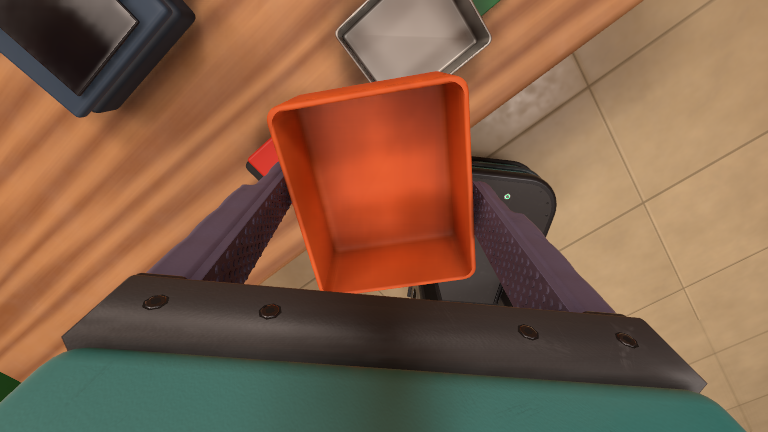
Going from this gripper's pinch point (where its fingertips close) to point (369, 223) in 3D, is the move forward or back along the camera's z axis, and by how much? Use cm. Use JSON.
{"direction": "forward", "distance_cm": 3.6}

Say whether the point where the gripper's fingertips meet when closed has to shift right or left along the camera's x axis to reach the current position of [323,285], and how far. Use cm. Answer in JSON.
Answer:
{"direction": "left", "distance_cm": 3.8}

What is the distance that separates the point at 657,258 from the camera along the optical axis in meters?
1.53

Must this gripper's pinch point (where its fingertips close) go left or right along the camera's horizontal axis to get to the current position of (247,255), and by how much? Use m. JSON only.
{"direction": "left", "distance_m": 0.054}

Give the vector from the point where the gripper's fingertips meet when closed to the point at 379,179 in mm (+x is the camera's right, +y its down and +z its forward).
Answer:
(-3, -8, 21)

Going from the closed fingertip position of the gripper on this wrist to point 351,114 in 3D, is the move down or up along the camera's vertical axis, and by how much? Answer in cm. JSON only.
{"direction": "up", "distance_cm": 4.8}

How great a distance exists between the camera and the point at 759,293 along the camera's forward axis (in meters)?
1.64

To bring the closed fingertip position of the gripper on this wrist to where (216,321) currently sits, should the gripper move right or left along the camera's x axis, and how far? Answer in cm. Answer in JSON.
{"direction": "left", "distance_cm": 3.4}

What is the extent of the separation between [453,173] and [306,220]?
9.9cm

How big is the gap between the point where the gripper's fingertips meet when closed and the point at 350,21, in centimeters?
26.2

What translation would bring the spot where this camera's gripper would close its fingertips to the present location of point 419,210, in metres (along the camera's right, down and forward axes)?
(0.027, 0.013, 0.032)

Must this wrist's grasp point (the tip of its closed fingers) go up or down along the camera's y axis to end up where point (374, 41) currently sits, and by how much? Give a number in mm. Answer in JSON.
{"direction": "up", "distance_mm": 205}

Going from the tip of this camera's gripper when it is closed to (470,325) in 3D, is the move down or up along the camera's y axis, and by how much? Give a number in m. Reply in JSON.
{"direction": "down", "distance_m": 0.043}

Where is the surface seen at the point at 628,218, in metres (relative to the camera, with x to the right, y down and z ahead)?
(1.090, 0.011, 1.438)

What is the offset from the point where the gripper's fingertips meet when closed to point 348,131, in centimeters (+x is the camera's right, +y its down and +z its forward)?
(-2.3, -3.8, 0.6)

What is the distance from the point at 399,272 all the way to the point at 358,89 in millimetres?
117

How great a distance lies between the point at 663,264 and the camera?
155.1cm

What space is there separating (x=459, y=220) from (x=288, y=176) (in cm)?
11.4

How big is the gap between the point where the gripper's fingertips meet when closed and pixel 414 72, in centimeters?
28.3

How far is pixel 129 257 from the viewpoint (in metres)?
0.56
